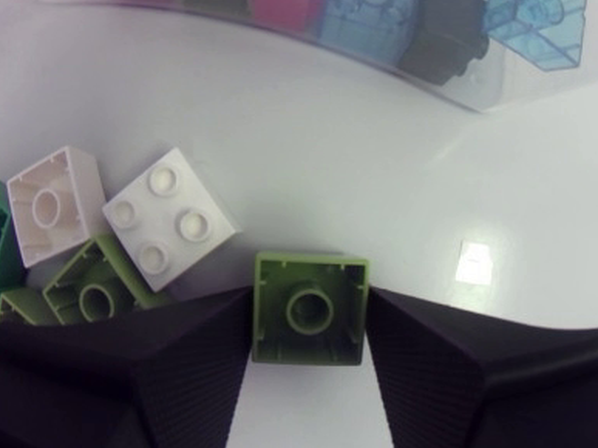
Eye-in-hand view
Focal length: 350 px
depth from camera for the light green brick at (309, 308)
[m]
About 0.120 m.
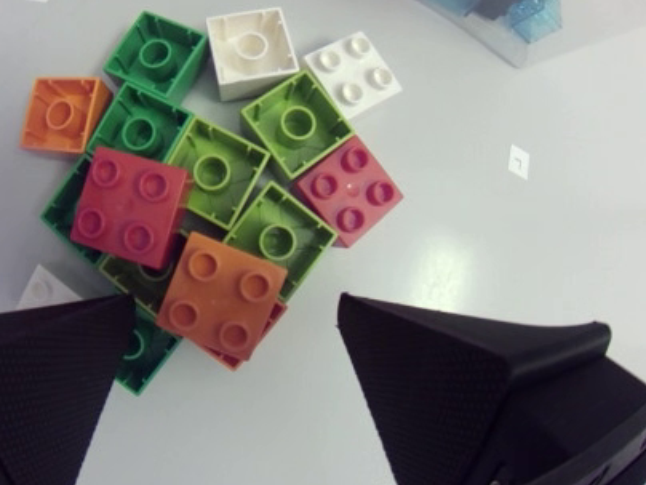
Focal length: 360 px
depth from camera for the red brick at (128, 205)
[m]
About 0.097 m.
